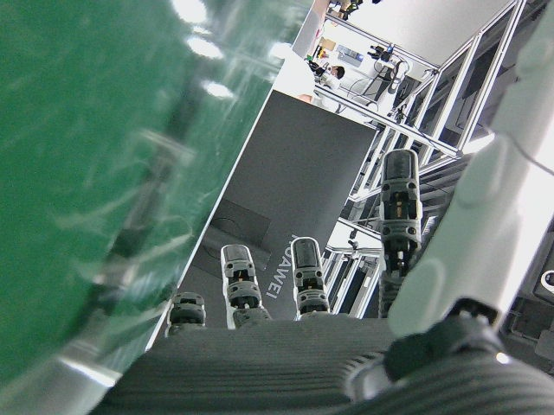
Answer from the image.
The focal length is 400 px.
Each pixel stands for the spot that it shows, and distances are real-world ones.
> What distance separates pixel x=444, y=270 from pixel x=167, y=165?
7.1 cm
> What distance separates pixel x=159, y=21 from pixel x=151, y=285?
12.9 cm
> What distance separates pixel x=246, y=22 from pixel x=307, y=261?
15.6 cm
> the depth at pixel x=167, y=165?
10.5 cm
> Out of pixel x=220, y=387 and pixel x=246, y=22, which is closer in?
pixel x=220, y=387
